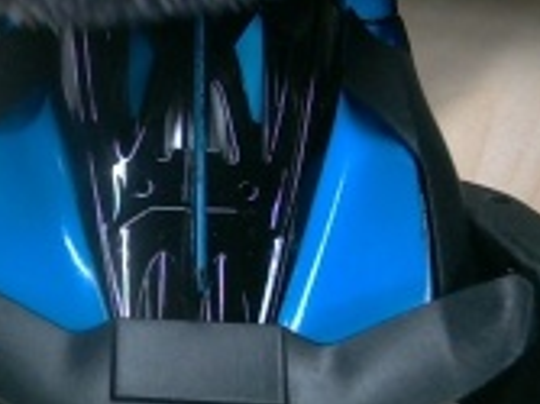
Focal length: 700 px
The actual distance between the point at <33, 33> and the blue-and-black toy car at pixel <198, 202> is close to 3.0cm.
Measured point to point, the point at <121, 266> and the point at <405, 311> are 2.7cm apart.
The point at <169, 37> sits 8.1cm from the camera.
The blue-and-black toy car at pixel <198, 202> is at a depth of 7.3cm.
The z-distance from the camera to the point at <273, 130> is 7.9cm.
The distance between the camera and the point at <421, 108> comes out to 8.5cm.
